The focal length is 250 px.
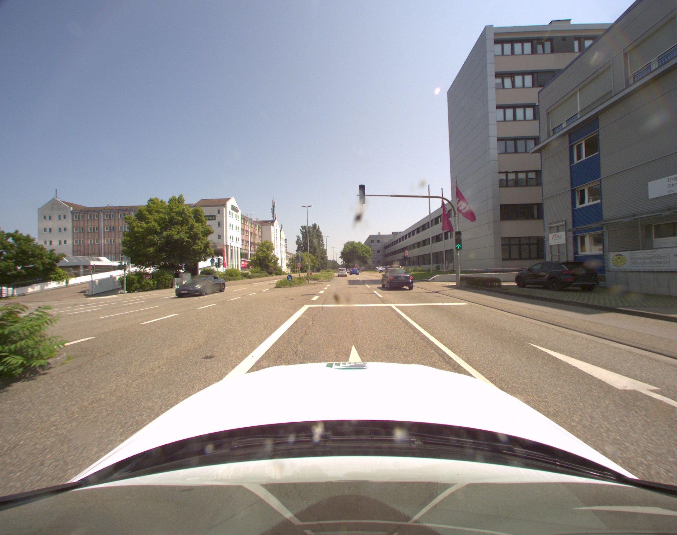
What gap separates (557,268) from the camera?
42.3 feet

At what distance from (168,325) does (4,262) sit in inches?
1294

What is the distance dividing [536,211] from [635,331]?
25.2 meters

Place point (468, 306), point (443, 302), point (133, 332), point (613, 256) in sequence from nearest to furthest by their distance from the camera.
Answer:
point (133, 332)
point (468, 306)
point (443, 302)
point (613, 256)

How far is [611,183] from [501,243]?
35.4 feet

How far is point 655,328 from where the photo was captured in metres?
5.37

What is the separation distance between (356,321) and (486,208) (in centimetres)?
2446

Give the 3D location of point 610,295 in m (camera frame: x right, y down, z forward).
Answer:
(11.42, 1.25, 10.81)

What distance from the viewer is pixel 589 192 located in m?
17.9

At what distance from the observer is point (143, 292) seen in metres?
25.4

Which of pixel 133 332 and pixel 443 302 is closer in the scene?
pixel 133 332

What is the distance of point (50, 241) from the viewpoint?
59128 millimetres

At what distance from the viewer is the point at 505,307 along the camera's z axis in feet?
28.7

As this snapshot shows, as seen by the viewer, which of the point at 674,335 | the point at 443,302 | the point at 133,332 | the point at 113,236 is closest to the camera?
the point at 674,335

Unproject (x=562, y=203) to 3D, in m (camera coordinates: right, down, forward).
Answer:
(14.79, -4.20, 17.11)

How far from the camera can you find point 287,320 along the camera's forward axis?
747cm

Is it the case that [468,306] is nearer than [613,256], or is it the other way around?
[468,306]

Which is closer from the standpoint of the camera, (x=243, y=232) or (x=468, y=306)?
(x=468, y=306)

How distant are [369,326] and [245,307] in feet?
19.3

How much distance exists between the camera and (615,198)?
1374 centimetres

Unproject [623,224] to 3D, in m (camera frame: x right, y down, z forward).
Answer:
(14.83, -2.18, 13.40)

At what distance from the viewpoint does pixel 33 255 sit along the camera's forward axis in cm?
2614

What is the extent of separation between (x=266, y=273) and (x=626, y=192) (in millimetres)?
57119
